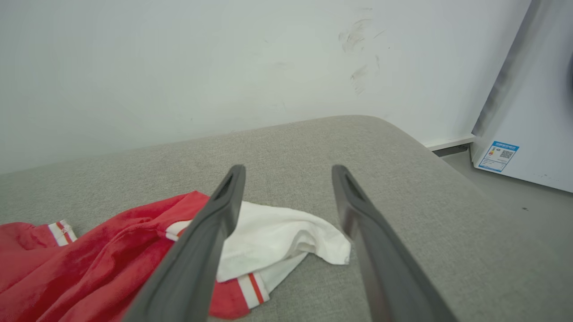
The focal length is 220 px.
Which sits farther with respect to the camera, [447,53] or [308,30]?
[447,53]

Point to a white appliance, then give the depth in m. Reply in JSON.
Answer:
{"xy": [528, 112], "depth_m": 0.607}

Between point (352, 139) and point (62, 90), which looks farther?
point (62, 90)

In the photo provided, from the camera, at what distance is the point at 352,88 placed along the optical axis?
576 mm

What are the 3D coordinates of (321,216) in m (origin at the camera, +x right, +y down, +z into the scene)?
(0.038, 0.060, 0.229)

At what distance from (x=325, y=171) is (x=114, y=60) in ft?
1.541

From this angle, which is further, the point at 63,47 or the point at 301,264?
the point at 63,47

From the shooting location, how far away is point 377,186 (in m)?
0.260

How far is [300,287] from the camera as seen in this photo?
17.5cm

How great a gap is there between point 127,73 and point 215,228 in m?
0.518

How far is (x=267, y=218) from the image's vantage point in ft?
0.619

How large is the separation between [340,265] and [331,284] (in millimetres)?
18

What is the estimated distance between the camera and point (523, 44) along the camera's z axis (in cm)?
58.4

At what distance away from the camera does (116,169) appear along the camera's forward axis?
32.2 cm

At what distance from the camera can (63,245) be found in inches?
7.95

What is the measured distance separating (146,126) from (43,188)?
248 mm

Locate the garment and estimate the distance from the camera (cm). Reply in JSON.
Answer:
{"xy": [103, 255], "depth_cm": 15.2}

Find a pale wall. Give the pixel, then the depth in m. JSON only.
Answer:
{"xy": [179, 67], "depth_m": 0.462}

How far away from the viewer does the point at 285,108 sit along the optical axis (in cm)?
56.9

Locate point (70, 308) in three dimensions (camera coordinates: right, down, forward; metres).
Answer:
(-0.138, 0.097, 0.131)
